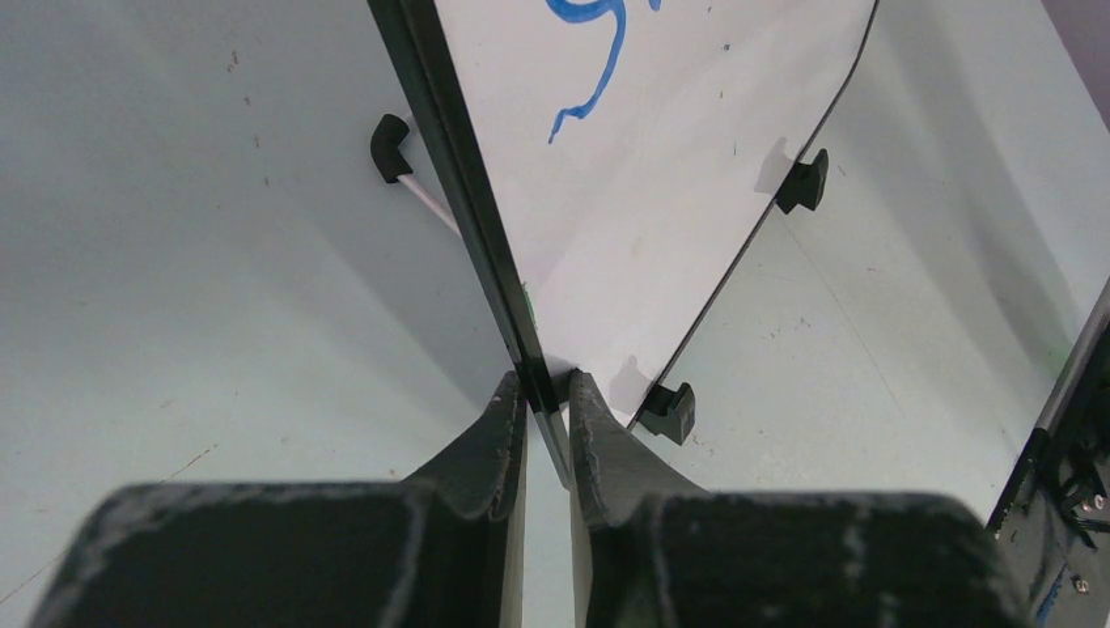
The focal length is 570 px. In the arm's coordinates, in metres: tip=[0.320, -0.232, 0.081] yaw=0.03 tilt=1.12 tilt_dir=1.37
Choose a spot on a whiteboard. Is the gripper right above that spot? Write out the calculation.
Whiteboard: pixel (649, 104)
Going straight down, the gripper lands at: (470, 400)
Offset right in the picture ≈ 0.005 m
Offset up in the picture ≈ 0.060 m
Picture right, in the arm's axes = (cos(yaw), sin(yaw)) = (cos(0.03), sin(0.03)) = (1.000, 0.030)
Picture up, in the arm's axes = (-sin(yaw), cos(yaw)) = (-0.030, 1.000)
Move = offset right × picture right + offset up × picture up = 0.005 × (1.000, 0.030) + 0.060 × (-0.030, 1.000) = (0.003, 0.060) m
Target = tip + move = (0.320, -0.232) + (0.003, 0.060) = (0.323, -0.172) m
Distance to move = √(0.003² + 0.060²) = 0.060 m
Lined up (within 0.02 m)? 0.060 ≥ 0.02, so no
